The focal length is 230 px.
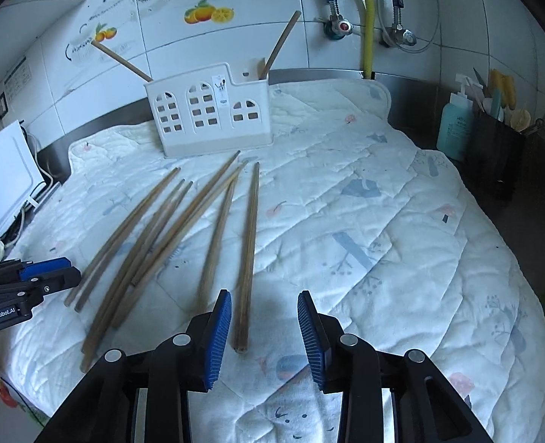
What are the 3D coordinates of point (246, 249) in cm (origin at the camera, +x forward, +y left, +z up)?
(18.6, 2.1, -2.2)

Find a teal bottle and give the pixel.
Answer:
(452,124)

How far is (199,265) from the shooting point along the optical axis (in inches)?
7.02

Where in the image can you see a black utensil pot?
(494, 147)

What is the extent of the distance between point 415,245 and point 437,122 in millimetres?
444

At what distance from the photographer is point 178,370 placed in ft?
0.185

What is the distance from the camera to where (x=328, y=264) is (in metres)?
0.166

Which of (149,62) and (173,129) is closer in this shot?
(173,129)

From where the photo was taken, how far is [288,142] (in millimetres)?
359

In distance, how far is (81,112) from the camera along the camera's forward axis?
0.406 metres

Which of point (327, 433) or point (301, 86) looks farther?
point (301, 86)

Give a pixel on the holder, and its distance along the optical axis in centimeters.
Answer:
(210, 114), 31.8 centimeters

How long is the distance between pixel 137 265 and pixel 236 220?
0.333ft

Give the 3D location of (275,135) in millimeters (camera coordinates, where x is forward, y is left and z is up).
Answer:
(388, -7, 151)

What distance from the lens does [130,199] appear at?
27.7 cm

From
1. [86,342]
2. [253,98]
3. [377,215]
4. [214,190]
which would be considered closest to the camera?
[86,342]

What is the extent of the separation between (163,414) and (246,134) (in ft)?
1.163

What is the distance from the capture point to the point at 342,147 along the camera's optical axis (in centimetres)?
32.7

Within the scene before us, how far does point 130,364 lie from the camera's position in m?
0.057

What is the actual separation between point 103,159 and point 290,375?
59.1 centimetres

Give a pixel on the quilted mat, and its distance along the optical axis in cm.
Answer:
(396,208), 20.8 cm
